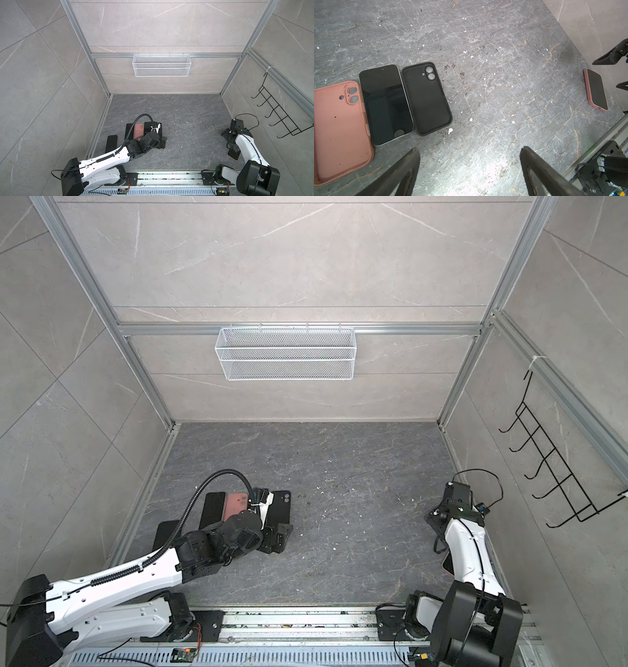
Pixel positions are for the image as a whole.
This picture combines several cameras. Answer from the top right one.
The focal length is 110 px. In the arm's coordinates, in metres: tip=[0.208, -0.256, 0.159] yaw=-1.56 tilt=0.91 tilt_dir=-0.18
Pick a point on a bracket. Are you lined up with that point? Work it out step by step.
Bracket: at (598, 156)
Spot straight below the gripper: (451, 150)
Error right in the image ≈ 0.401 m
Error up in the image ≈ -0.021 m
Image right, in the arm's axes = (cos(yaw), sin(yaw)) = (cos(-1.56), sin(-1.56)) = (0.011, -1.000)
Image up, in the arm's axes = (-sin(yaw), cos(yaw)) = (1.000, 0.011)
Move = error right · image right + error up · image up = 0.401 · (0.011, -1.000) + (-0.021) · (1.000, 0.011) = (-0.017, -0.401) m
New position = tip + move = (0.208, -0.256) + (-0.017, -0.401) = (0.191, -0.657) m
Distance to move = √((-0.017)² + (-0.401)²) = 0.401 m
Lined up (within 0.02 m)? 0.401 ≥ 0.02, so no
